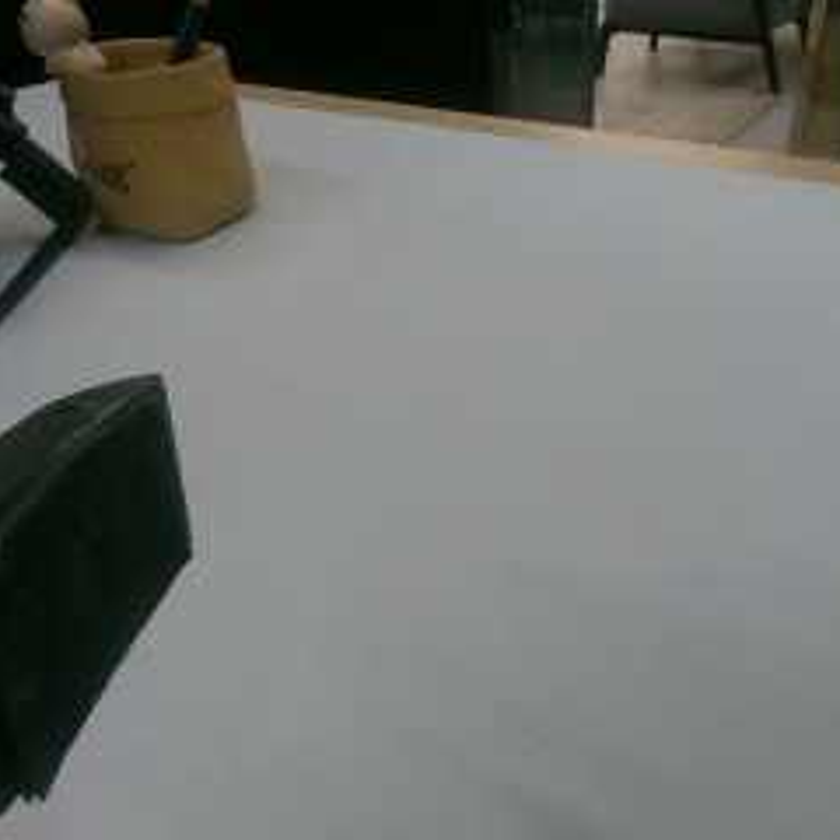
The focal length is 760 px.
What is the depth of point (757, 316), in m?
0.290
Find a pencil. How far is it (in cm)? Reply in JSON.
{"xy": [183, 43], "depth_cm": 36.0}
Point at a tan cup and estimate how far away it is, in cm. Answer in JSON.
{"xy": [159, 148], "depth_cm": 33.8}
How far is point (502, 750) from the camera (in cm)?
15.5
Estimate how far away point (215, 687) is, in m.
0.169
